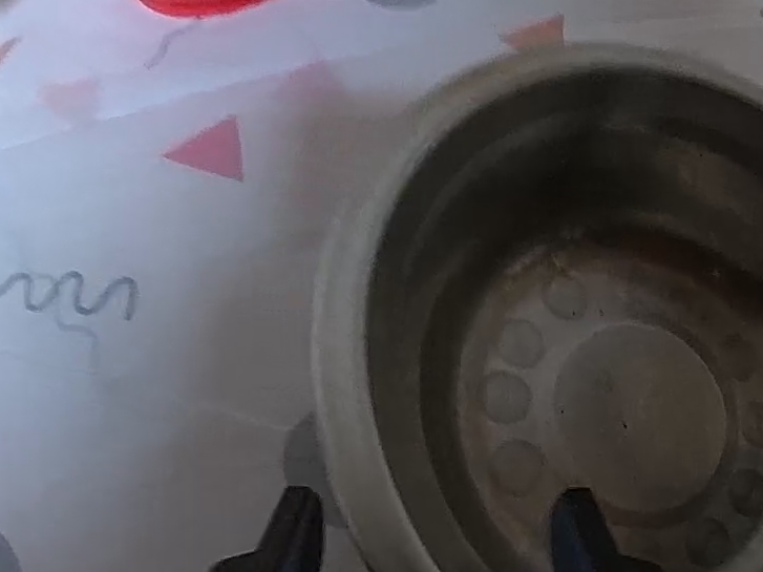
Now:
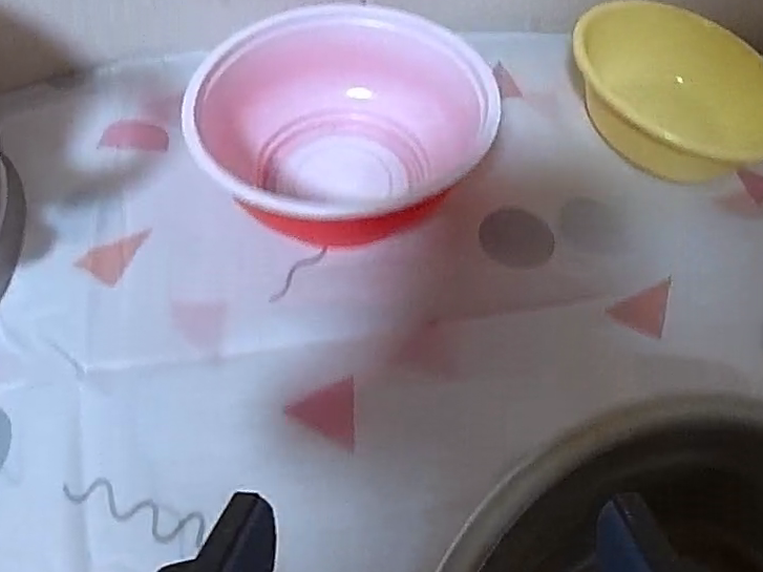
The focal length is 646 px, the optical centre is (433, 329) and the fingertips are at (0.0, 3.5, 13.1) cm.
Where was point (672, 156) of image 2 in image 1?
out of view
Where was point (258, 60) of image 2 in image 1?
out of view
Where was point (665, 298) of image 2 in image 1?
[561, 29]
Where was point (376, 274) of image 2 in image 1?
[253, 29]
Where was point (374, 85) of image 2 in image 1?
out of view
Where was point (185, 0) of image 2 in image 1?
out of view
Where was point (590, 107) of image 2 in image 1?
out of view
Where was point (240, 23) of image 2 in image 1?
out of view
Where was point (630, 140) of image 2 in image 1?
out of view
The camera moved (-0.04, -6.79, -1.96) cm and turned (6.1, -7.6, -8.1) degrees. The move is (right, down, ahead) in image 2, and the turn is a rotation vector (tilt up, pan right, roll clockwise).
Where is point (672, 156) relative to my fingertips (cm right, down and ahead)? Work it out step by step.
In image 1: out of view, so can't triangulate
Depth ~ 26.0 cm
Right of the camera ~ 10.4 cm
Down from the camera ~ -7.5 cm
From the fingertips = (right, down, depth) - fingertips = (10.4, -7.5, 26.0) - (0.0, 3.5, 13.1) = (10.4, -11.0, 12.9) cm
Would the fingertips close on that exact spot? no
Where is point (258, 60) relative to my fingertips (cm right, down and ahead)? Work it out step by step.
In image 1: out of view, so can't triangulate
Depth ~ 23.9 cm
Right of the camera ~ -7.1 cm
Down from the camera ~ -10.9 cm
From the fingertips = (right, down, depth) - fingertips = (-7.1, -10.9, 23.9) - (0.0, 3.5, 13.1) = (-7.1, -14.4, 10.8) cm
Would the fingertips close on that exact spot? no
